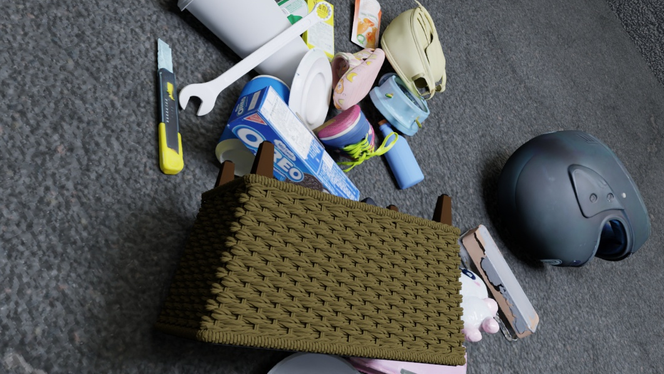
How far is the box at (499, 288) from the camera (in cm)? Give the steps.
Opposite edges: (467, 231), (529, 335)
Physical size ≈ 22.8 cm
Size in pixels = √((529 − 467)² + (335 − 231)²) = 121 px
Focal length ≈ 570 px
Distance = focal length × physical size ÷ size in pixels = 570 × 22.8 ÷ 121 = 107.4 cm
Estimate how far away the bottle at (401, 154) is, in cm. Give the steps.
Opposite edges: (383, 119), (413, 185)
Physical size ≈ 13.4 cm
Size in pixels = √((413 − 383)² + (185 − 119)²) = 72 px
Distance = focal length × physical size ÷ size in pixels = 570 × 13.4 ÷ 72 = 106.1 cm
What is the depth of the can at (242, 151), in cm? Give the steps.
Opposite edges: (284, 82), (234, 174)
Physical size ≈ 15.2 cm
Size in pixels = √((284 − 234)² + (174 − 82)²) = 105 px
Distance = focal length × physical size ÷ size in pixels = 570 × 15.2 ÷ 105 = 82.5 cm
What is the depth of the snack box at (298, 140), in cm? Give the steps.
Opposite edges: (258, 90), (358, 201)
Physical size ≈ 20.3 cm
Size in pixels = √((358 − 258)² + (201 − 90)²) = 149 px
Distance = focal length × physical size ÷ size in pixels = 570 × 20.3 ÷ 149 = 77.7 cm
